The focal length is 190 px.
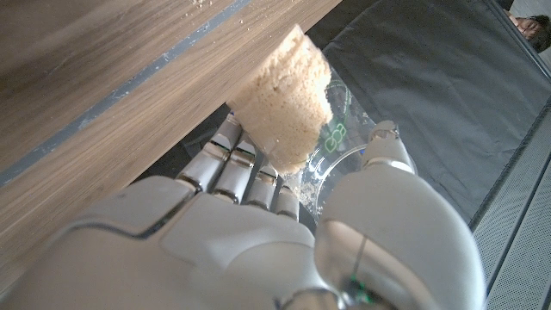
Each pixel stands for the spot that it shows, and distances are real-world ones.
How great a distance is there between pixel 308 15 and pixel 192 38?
1.345ft

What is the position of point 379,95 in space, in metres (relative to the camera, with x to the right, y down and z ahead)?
(0.344, -0.211, 0.657)

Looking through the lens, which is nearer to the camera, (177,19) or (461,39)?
(177,19)

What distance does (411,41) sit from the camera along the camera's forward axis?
707 millimetres

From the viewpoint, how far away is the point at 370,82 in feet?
2.144

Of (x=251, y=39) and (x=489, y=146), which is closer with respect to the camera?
(x=251, y=39)

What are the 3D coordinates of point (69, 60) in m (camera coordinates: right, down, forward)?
(-0.179, -0.080, 0.163)

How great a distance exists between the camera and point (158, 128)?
1.188ft

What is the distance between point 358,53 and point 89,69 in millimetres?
703

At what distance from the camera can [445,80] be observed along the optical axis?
2.369 ft

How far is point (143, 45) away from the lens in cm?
20.6

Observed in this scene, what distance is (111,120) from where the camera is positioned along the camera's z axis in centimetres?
25.2

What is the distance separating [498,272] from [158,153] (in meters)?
1.765

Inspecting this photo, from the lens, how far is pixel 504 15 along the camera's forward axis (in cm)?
82.1

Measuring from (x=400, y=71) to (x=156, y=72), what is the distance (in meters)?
0.760

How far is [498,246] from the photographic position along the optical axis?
1091mm

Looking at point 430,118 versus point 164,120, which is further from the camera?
point 430,118

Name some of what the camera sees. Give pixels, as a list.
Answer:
- sugar-filled cup [288,102]
